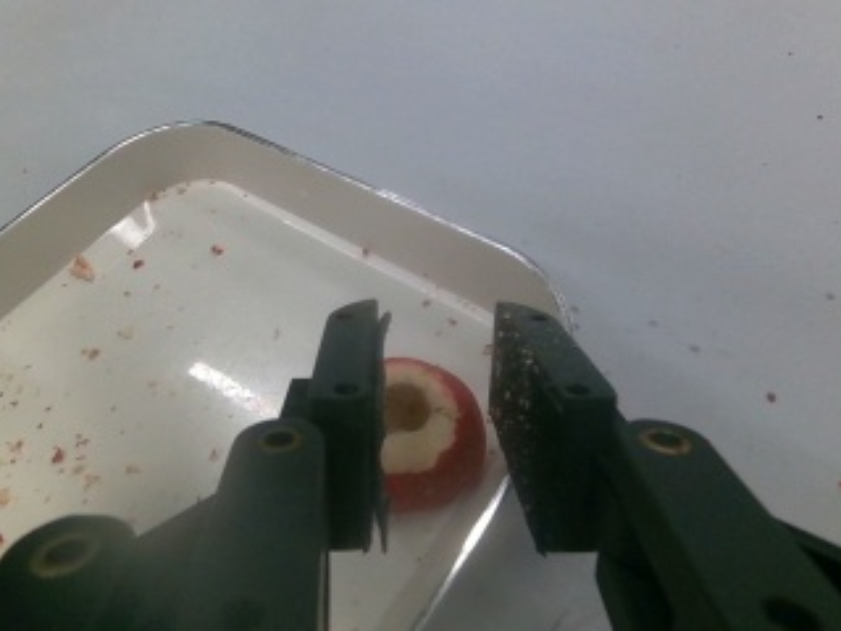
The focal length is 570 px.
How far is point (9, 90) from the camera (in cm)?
23.9
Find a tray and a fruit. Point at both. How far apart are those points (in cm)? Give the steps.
Tray: at (48, 395), depth ≈ 14.3 cm
Fruit: at (434, 445), depth ≈ 10.5 cm
Offset in the image plane ≈ 9.4 cm
Depth offset = 14.3 - 10.5 = 3.8 cm
Distance = √(offset in the image plane² + depth offset²) = √(9.4² + 3.8²) = 10.1 cm
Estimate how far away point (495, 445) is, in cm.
10.7
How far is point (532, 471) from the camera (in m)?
0.08
